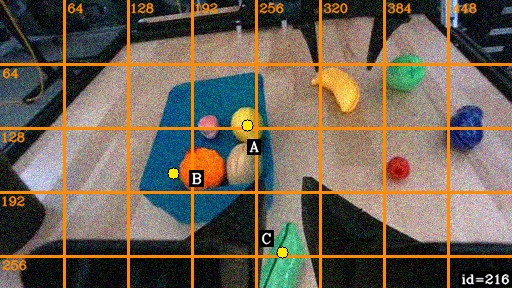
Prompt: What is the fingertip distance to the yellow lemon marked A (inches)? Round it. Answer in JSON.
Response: {"answer_in": 9}

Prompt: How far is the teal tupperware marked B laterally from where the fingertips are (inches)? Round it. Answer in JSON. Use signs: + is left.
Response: {"left_in": 4}

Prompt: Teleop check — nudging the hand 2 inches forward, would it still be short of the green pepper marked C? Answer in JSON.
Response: {"answer": true}

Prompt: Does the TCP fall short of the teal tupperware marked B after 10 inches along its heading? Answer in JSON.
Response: {"answer": false}

